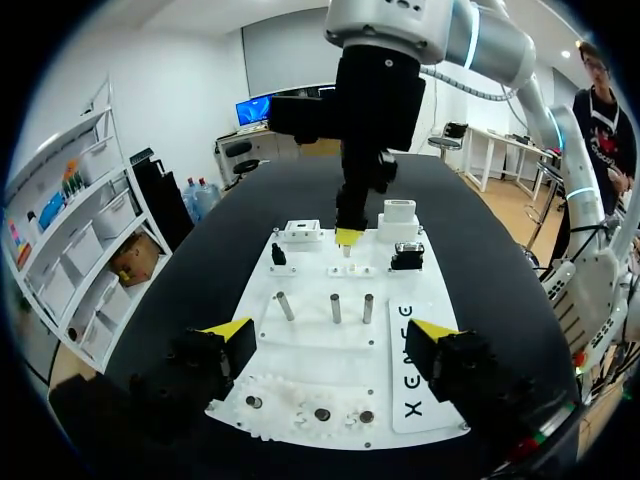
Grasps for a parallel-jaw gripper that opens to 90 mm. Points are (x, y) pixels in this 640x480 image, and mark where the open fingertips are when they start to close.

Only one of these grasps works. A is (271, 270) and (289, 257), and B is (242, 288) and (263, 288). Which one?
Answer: A

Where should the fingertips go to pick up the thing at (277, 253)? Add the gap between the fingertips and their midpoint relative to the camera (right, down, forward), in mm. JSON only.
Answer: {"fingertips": [[262, 268], [299, 258]], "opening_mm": 51, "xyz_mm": [-64, 25, 272]}

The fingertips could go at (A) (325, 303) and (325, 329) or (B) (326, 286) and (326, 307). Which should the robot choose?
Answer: A

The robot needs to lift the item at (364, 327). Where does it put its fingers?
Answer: [[320, 339], [351, 283]]

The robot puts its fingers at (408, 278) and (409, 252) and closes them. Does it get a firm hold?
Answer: Yes

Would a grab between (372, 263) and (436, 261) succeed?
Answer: Yes

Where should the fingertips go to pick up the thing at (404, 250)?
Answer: [[371, 266], [438, 265]]

